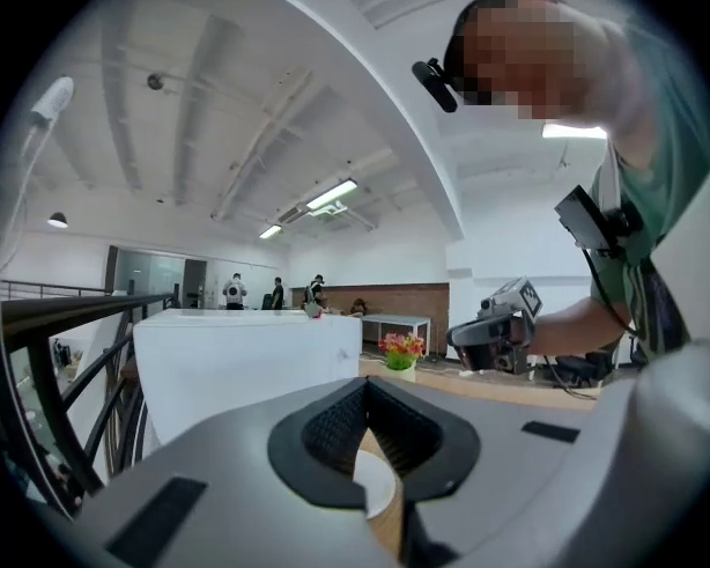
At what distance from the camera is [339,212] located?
3301mm

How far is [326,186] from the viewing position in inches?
126.08

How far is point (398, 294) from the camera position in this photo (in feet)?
11.814

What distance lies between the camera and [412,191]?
9.851 feet

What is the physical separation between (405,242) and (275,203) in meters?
3.313

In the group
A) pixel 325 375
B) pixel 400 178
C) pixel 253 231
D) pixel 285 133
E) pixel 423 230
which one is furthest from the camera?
pixel 253 231

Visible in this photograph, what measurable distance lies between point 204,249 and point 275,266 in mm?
2401

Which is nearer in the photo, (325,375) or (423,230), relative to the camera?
(325,375)

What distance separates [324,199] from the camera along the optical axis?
292.6 cm

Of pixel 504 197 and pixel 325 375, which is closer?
pixel 325 375

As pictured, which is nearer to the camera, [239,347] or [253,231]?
[239,347]

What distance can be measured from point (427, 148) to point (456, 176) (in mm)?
1732

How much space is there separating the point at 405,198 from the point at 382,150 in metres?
1.138

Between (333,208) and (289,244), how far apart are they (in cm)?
367.3

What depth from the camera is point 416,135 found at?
3.048 ft

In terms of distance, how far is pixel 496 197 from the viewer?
90.82 inches

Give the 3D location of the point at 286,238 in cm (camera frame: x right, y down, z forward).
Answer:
(-248.4, -163.3, 600.1)

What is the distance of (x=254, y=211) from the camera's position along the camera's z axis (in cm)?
434.7

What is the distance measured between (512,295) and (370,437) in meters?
0.397

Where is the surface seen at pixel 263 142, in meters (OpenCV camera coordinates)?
(-1.450, -2.214, 2.140)

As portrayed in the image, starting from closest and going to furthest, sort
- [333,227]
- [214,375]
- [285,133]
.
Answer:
[214,375], [285,133], [333,227]

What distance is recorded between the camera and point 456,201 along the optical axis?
2085 millimetres

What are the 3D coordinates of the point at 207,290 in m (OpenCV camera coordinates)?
(-4.791, 0.198, 4.738)
